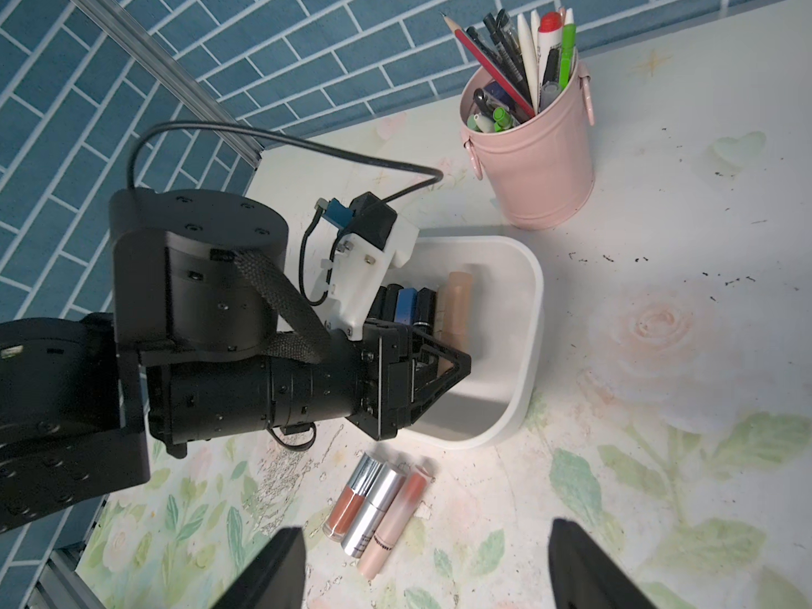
Left or right: where is the pink pen cup located at (535, 162) relative to the jaws? Right
What distance along the pointing axis separates the jaws from the pink pen cup located at (535, 162)? Approximately 10.6 inches
Is it an upward or downward move in the gripper's image to point at the pink pen cup located at (535, 162)? Up
